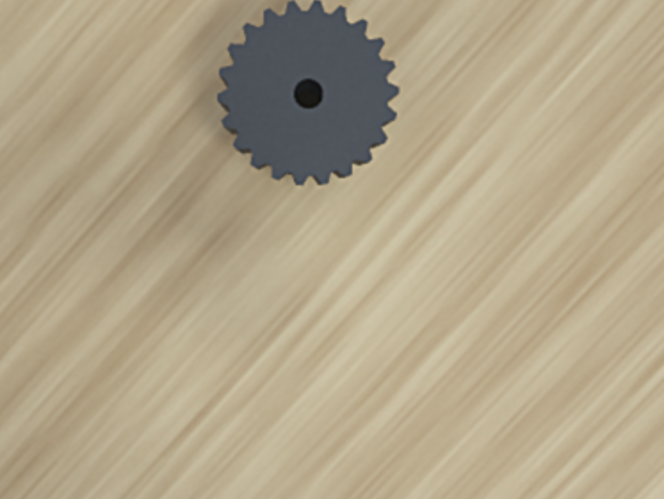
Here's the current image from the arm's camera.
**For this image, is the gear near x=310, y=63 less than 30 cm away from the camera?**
Yes.

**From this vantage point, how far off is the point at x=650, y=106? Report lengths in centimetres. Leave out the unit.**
17.5

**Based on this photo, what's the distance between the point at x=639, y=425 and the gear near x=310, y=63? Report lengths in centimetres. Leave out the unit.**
11.5

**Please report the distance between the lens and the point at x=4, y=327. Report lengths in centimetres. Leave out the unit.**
17.1

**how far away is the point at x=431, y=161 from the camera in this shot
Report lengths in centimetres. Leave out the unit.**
17.3

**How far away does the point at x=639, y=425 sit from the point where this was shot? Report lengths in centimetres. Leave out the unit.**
18.1

